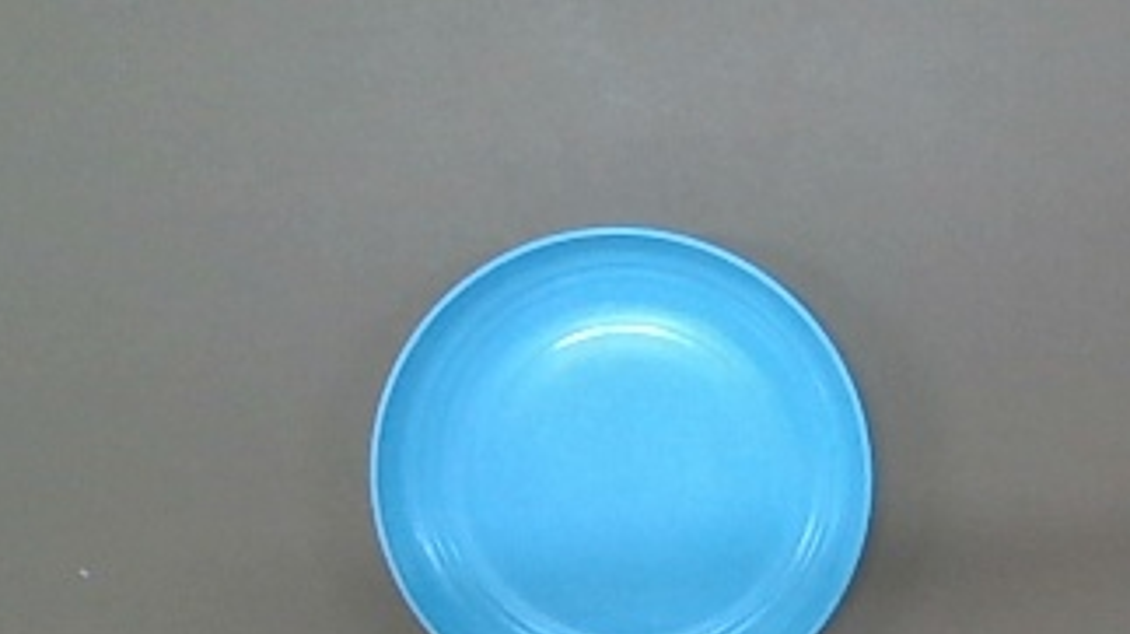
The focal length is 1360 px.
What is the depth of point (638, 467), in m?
0.553
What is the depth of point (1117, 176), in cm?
55.1
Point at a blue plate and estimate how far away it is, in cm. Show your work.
Position in the image: (620, 425)
Endpoints: (372, 474), (869, 474)
Span in pixels = 869 - 372 = 497 px
True span ≈ 19.6 cm
Distance from the camera = focal length * true span / span in pixels = 1360 * 19.6 / 497 = 53.6 cm
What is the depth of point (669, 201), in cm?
54.9
